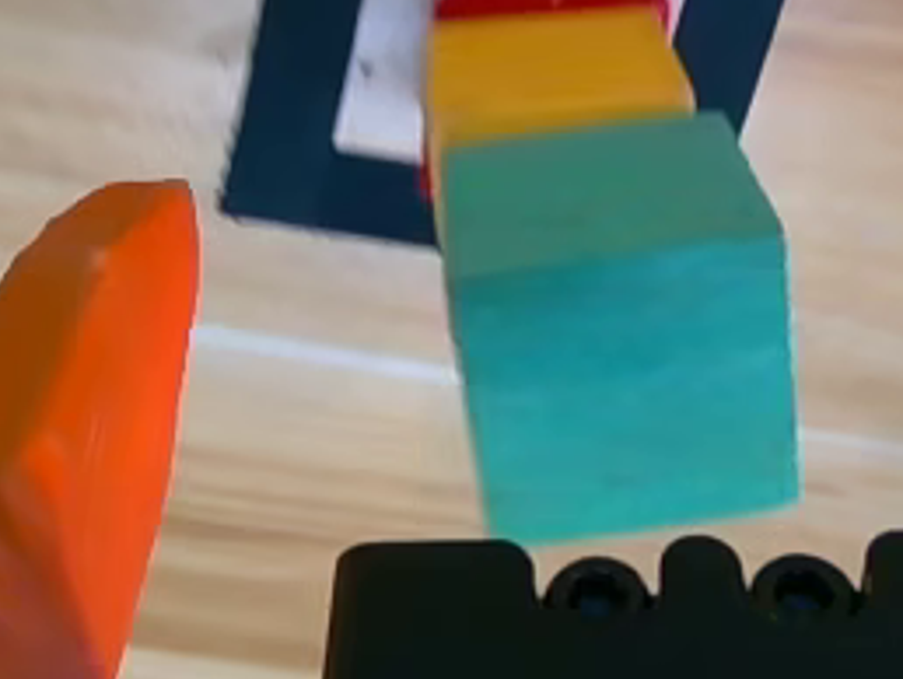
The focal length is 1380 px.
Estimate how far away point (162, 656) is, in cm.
33.1
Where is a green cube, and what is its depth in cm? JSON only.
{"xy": [614, 253], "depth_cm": 16.2}
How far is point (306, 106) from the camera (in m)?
0.28
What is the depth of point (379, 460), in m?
0.31
